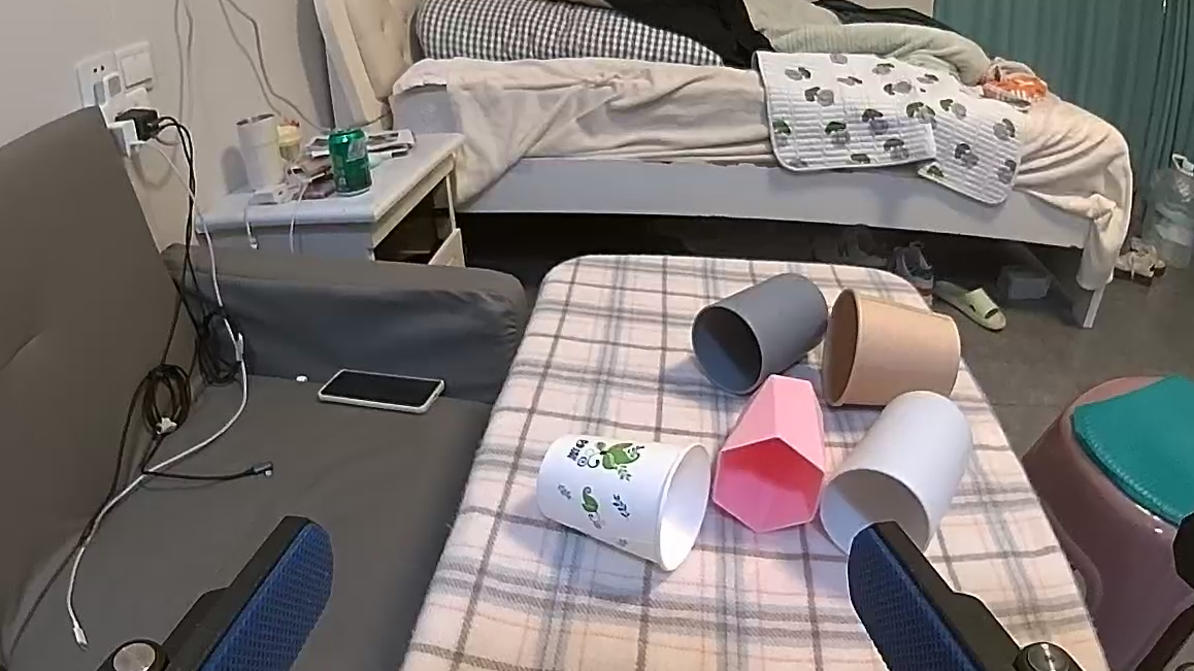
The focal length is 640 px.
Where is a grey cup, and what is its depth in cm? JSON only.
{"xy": [734, 343], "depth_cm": 49.3}
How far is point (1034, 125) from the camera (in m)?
1.222
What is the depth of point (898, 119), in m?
1.264
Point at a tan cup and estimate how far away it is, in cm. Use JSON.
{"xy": [883, 348], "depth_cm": 40.8}
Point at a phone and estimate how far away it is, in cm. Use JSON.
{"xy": [351, 386], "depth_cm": 81.6}
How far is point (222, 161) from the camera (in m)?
1.063
